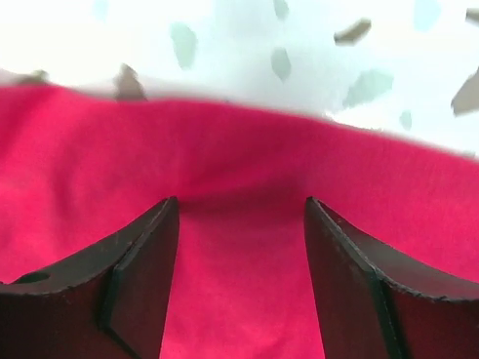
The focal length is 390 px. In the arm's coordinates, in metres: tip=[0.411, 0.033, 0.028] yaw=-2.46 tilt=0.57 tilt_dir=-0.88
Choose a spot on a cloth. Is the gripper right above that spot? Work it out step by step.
Cloth: pixel (37, 171)
Where the gripper would land: (240, 199)
Error right in the image ≈ -0.080 m
Error up in the image ≈ 0.014 m
Image right, in the arm's axes = (cos(yaw), sin(yaw)) = (cos(-2.46), sin(-2.46)) = (-0.777, -0.630)
Image up, in the arm's axes = (-sin(yaw), cos(yaw)) = (0.630, -0.777)
Move = error right · image right + error up · image up = -0.080 · (-0.777, -0.630) + 0.014 · (0.630, -0.777) = (0.071, 0.040) m
Goal = tip + move = (0.411, 0.033) + (0.071, 0.040) = (0.482, 0.073) m
Distance to move = √(0.071² + 0.040²) = 0.081 m
Lined up (within 0.02 m)? 0.081 ≥ 0.02, so no
